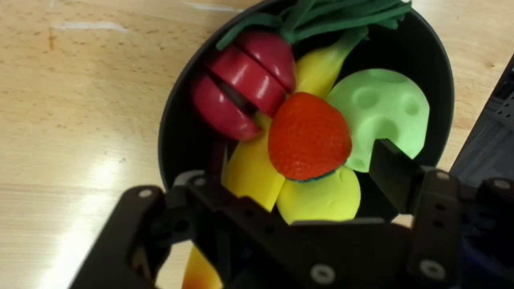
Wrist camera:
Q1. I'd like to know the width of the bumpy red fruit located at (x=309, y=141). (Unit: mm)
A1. 44 mm

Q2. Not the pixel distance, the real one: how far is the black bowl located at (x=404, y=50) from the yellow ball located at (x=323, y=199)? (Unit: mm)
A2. 99 mm

